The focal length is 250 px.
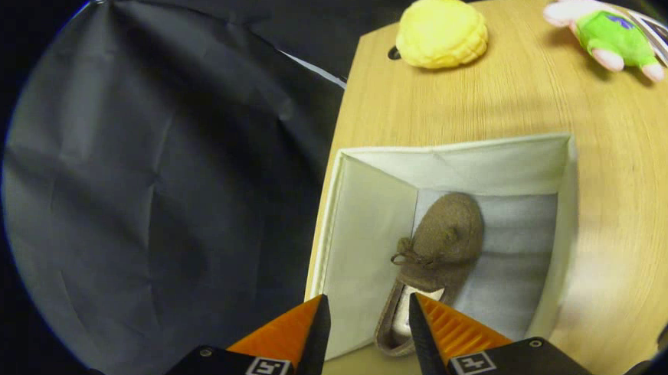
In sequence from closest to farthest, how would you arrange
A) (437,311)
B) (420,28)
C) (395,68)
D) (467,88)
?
(437,311), (420,28), (467,88), (395,68)

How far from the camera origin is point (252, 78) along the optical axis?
2.333 ft

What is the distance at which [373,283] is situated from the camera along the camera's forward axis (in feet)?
0.92

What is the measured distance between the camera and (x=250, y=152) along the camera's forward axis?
0.74 m

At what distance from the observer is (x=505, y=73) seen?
0.894 feet

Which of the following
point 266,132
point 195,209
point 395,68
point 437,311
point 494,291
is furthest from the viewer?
point 266,132

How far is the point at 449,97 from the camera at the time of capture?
0.35 m

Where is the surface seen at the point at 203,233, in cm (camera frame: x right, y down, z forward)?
(-38.1, 14.7, 64.7)

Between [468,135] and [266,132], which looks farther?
[266,132]

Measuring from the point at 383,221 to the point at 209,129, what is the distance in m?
0.62

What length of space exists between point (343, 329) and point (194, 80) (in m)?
0.81

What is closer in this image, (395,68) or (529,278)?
(529,278)

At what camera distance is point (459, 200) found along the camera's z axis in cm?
27.1

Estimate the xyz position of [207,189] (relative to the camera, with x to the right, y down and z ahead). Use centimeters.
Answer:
(-36.5, 0.4, 65.8)

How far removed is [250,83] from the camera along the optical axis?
0.71 metres

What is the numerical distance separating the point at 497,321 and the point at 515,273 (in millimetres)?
76

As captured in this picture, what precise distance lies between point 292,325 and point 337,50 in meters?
0.90

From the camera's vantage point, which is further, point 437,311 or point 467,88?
point 467,88

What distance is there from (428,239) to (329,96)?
773 mm

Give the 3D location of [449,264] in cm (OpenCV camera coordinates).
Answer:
(13.2, 10.3, 25.7)

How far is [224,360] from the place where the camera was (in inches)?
2.40

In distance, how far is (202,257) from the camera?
638 mm

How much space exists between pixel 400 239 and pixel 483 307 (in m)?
0.15
